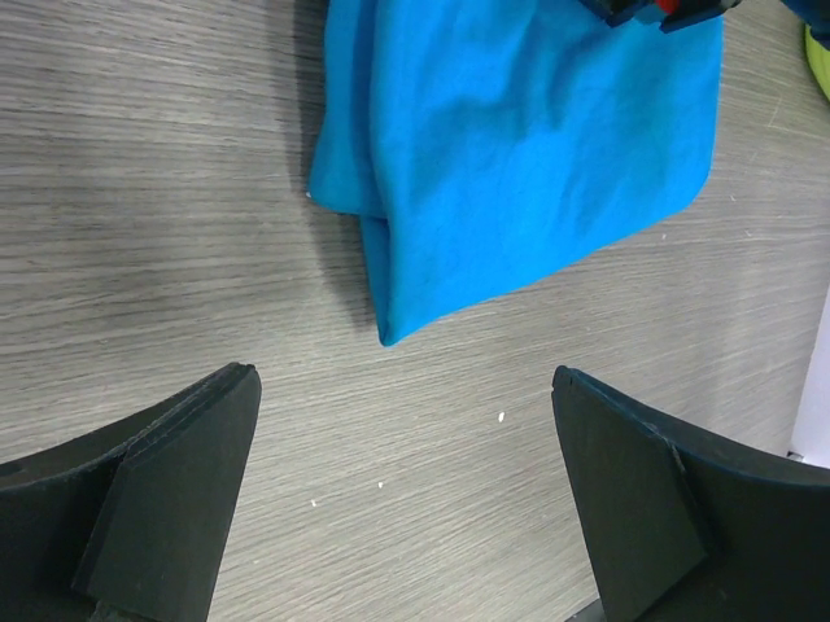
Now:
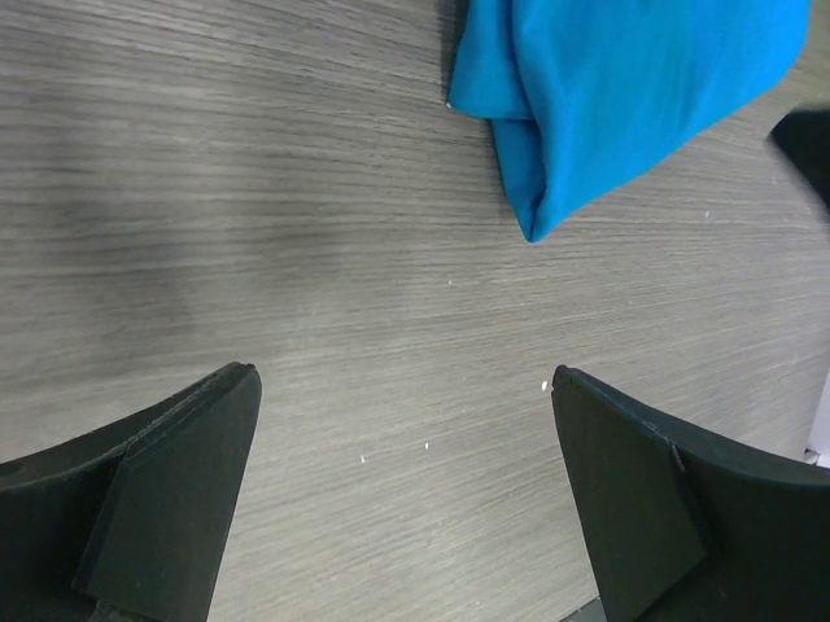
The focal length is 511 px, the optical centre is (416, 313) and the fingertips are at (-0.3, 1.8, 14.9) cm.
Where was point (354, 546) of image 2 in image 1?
[310, 587]
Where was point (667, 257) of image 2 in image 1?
[624, 281]
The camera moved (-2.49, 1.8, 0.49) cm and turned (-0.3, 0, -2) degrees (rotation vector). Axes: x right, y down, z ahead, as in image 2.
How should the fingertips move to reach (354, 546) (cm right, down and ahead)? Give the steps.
Match in image 1: (310, 587)
Lens distortion: small
With the camera's turn undone = (310, 587) rotated by (0.3, 0, 2) degrees = (301, 580)
Parallax in x = 301 - 354 = -53 px
Pixels from centre = 301 - 416 = -115 px
Depth = (focal length × move right - pixels from centre × move ahead) / parallax = (511 × (-2.49) - (-115) × 0.49) / (-53) = (-1272.39 - (-56.35)) / (-53) = -1216.04 / (-53) = 22.9 cm
Right of the camera = (x - centre x) × depth / focal length = (354 - 416) × 22.9 / 511 = -2.8 cm
Down from the camera = (y - centre y) × depth / focal length = (546 - 313) × 22.9 / 511 = 10.4 cm
From the fingertips = (right, down, depth) - fingertips = (-2.8, 10.4, 22.9) - (-0.3, 1.8, 14.9) = (-2.5, 8.6, 8.0) cm
Between the fingers? no
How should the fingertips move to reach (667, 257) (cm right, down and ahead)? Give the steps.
Match in image 1: (624, 281)
Lens distortion: small
With the camera's turn undone = (624, 281) rotated by (0.3, 0, 2) degrees = (625, 286)
Parallax in x = 625 - 667 = -42 px
Pixels from centre = 625 - 416 = 209 px
Depth = (focal length × move right - pixels from centre × move ahead) / parallax = (511 × (-2.49) - 209 × 0.49) / (-42) = (-1272.39 - 102.41) / (-42) = -1374.8 / (-42) = 32.7 cm
Right of the camera ≈ 16.2 cm
Down from the camera ≈ -3.6 cm
From the fingertips = (right, down, depth) - fingertips = (16.2, -3.6, 32.7) - (-0.3, 1.8, 14.9) = (16.5, -5.4, 17.8) cm
Between the fingers? no
